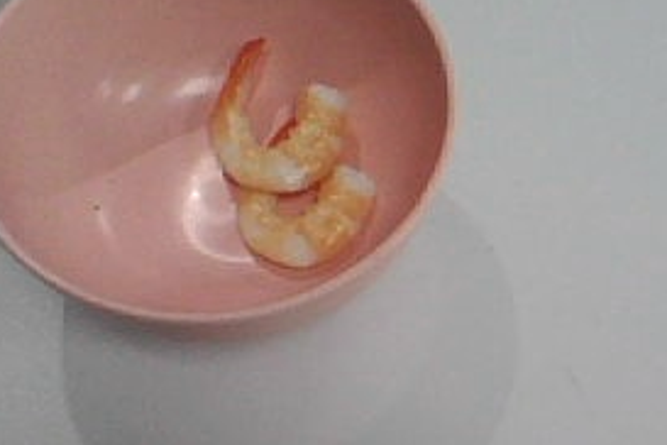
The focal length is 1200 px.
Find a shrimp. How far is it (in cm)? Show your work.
Location: (294, 240)
Edges: (242, 239), (372, 202)
Size in pixels = √((372 − 242)² + (239 − 202)²) = 135 px
Real size ≈ 4.1 cm
Distance from the camera = focal length × real size / size in pixels = 1200 × 4.1 / 135 = 36.4 cm
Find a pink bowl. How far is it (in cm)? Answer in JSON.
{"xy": [98, 69], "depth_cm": 36.5}
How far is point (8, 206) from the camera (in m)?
0.33
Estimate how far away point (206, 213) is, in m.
0.37
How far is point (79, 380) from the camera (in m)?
0.36
